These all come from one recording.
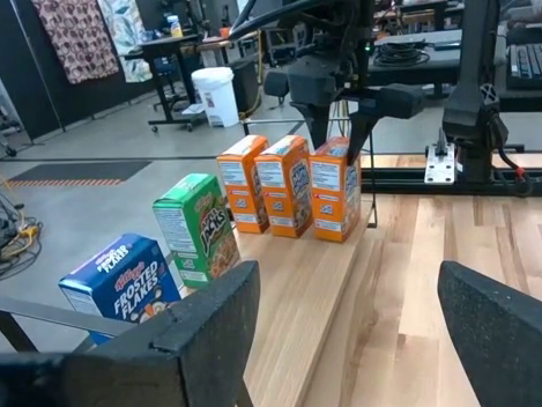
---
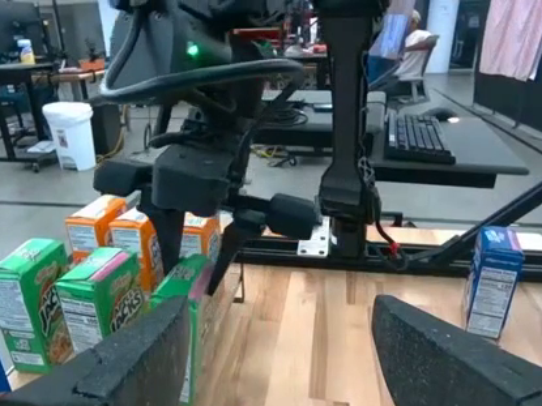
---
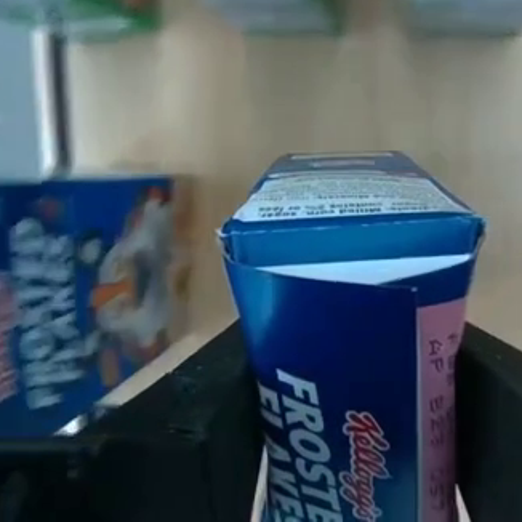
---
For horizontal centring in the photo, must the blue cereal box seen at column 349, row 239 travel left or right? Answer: Left
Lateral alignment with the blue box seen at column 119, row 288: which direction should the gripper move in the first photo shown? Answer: Left
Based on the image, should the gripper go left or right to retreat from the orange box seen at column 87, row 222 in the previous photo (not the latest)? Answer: Right
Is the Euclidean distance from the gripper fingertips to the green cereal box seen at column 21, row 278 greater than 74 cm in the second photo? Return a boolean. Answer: False
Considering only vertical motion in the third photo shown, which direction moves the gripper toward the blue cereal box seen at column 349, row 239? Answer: Up
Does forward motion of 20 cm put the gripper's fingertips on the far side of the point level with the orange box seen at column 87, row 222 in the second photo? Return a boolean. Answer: False
